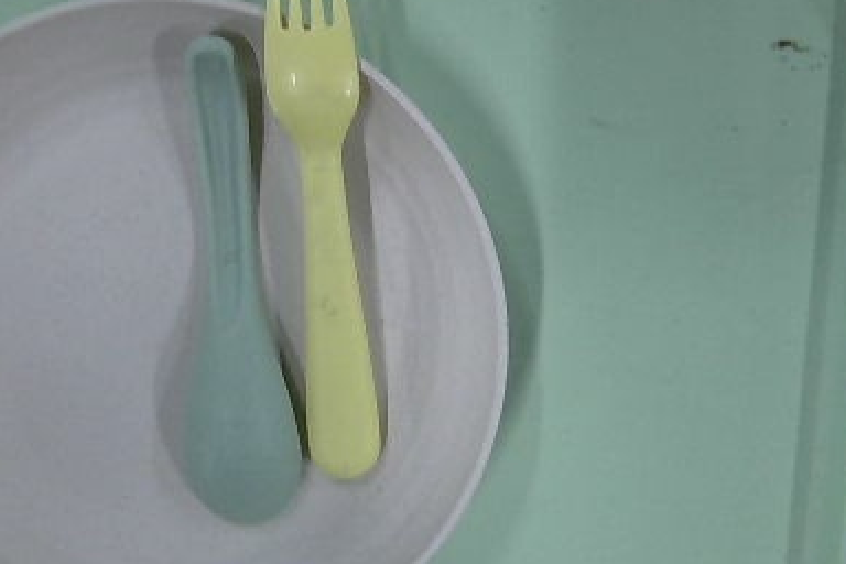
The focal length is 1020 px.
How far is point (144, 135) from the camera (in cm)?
30.9
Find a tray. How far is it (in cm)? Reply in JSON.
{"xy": [657, 84], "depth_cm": 31.1}
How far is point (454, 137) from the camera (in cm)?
31.3
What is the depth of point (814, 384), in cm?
32.2
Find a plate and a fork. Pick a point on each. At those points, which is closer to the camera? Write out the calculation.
Plate: pixel (16, 269), depth ≈ 31.4 cm
Fork: pixel (309, 51), depth ≈ 27.7 cm
Compare the depths: 27.7 < 31.4
Closer: fork
